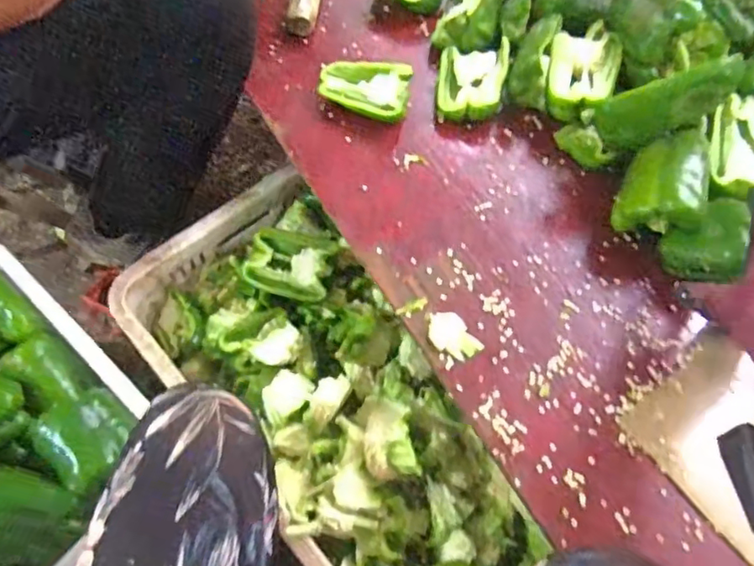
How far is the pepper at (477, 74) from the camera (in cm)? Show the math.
Edges: (505, 37), (440, 121)
Actual span ≈ 11.4 cm
Span in pixels = √((505 − 440)² + (121 − 37)²) = 106 px
Focal length ≈ 580 px
Distance from the camera = focal length × actual span ÷ span in pixels = 580 × 11.4 ÷ 106 = 62.4 cm
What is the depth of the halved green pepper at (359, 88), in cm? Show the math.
Edges: (318, 81), (409, 95)
Actual span ≈ 9.8 cm
Span in pixels = √((409 − 318)² + (95 − 81)²) = 92 px
Distance from the camera = focal length × actual span ÷ span in pixels = 580 × 9.8 ÷ 92 = 61.8 cm
